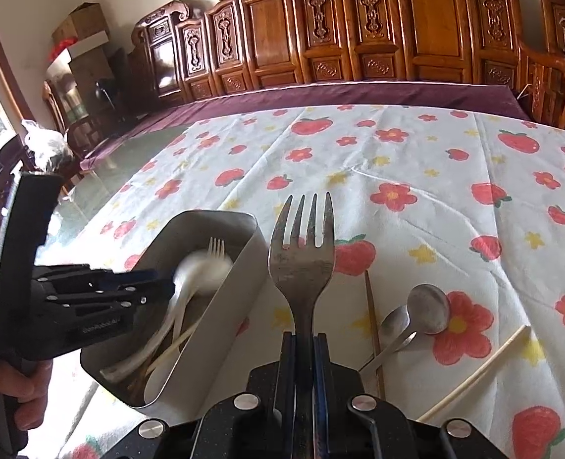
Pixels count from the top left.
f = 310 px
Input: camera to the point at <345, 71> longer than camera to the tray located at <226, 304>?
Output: yes
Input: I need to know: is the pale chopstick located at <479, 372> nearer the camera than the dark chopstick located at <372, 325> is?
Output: yes
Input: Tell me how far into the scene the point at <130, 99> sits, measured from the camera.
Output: approx. 171.3cm
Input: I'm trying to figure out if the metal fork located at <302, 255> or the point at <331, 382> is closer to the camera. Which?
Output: the point at <331, 382>
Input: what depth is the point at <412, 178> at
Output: approx. 36.7cm
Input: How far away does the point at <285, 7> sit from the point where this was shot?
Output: approx. 108.3cm
